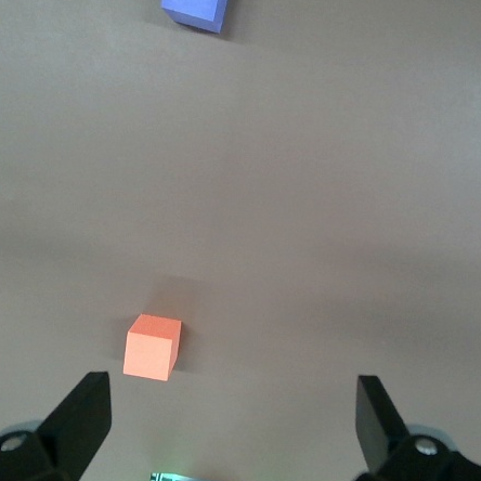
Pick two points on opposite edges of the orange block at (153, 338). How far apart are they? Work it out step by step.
Actual span ≈ 8.3 cm
Edge pixels: (146, 377), (157, 317)
Span in the image = sqrt((157 - 146)^2 + (377 - 317)^2) = 61 px
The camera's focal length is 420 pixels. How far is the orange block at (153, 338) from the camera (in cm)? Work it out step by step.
Depth = focal length * actual span / span in the image = 420 * 8.3 / 61 = 57.1 cm
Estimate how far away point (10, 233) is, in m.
0.578
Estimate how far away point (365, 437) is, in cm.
13.2
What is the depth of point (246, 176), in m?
0.556
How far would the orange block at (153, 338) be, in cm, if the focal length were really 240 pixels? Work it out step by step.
Depth = focal length * actual span / span in the image = 240 * 8.3 / 61 = 32.7 cm
